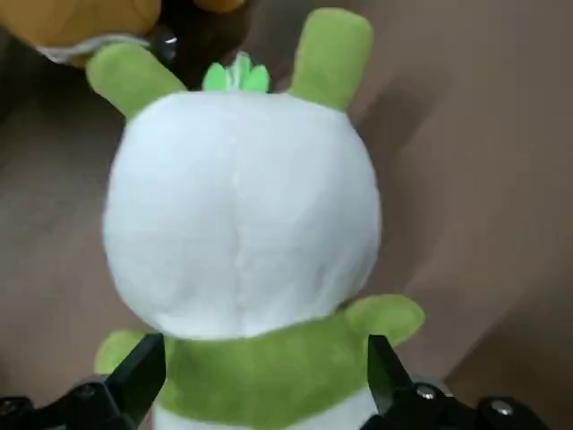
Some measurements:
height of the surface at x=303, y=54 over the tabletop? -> 7.5cm
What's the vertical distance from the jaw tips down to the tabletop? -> 6.9cm
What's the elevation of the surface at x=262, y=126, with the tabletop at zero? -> 8.6cm
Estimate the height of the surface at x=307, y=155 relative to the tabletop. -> 8.4cm
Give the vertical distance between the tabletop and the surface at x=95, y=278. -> 0.0cm
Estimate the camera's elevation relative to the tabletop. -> 22.4cm
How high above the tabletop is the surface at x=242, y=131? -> 8.8cm
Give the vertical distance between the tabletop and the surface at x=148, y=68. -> 7.3cm
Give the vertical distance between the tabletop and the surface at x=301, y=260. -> 8.6cm
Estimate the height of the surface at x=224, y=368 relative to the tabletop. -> 8.7cm
